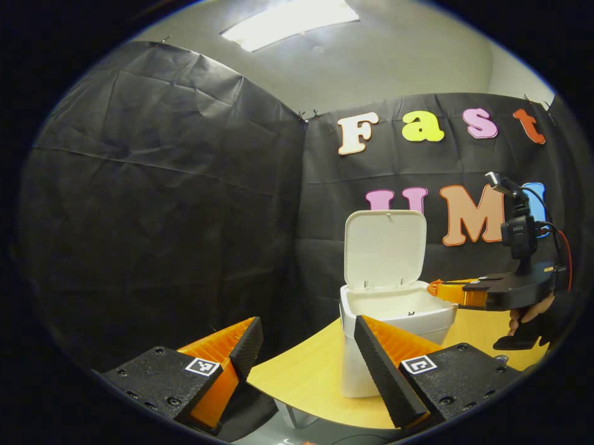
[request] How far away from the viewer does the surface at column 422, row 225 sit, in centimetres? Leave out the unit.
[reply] 38.8
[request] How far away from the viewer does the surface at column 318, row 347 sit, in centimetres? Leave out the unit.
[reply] 45.4
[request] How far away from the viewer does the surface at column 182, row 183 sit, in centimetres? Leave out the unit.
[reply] 49.3
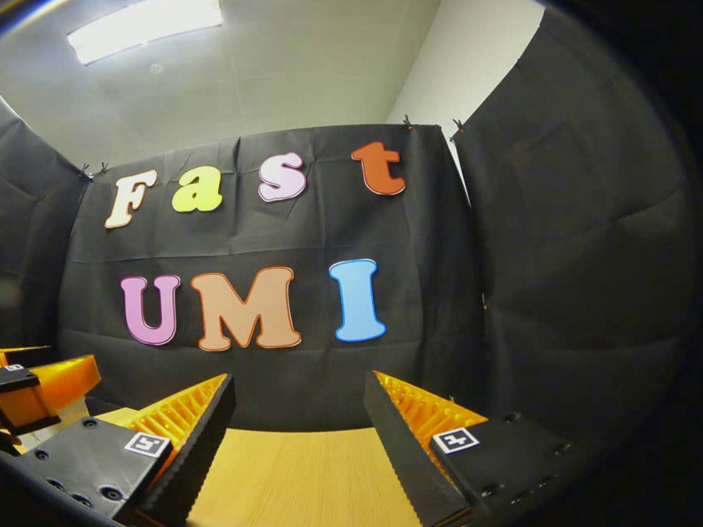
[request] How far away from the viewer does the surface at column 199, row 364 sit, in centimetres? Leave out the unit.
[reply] 75.9
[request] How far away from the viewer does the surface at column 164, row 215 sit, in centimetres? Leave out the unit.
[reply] 92.6
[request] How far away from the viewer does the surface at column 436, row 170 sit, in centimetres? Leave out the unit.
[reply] 103.1
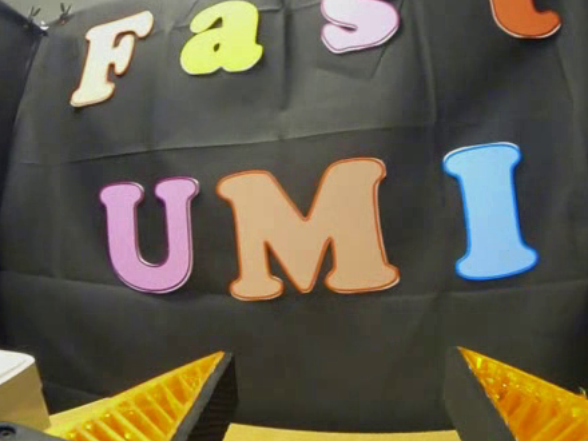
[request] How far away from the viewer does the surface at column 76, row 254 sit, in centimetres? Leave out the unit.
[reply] 105.5
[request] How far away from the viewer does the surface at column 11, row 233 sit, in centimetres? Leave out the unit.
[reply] 116.6
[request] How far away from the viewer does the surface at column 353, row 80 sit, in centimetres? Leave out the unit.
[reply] 92.1
